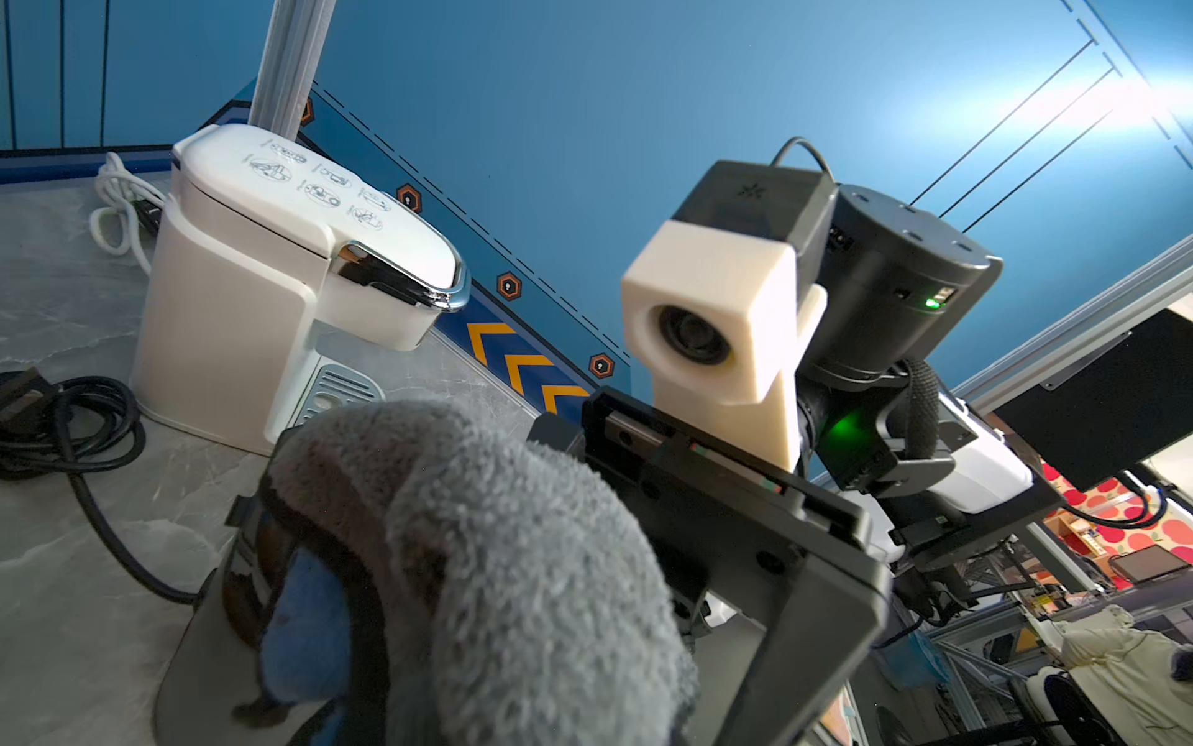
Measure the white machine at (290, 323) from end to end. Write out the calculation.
Actual size ≈ 25.6 cm
Opposite edges: (252, 451), (338, 165)
Size in the image = √((338 − 252)² + (451 − 165)²) = 299 px
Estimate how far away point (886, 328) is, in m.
0.174
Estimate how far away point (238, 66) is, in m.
0.558
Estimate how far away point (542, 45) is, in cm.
54.3
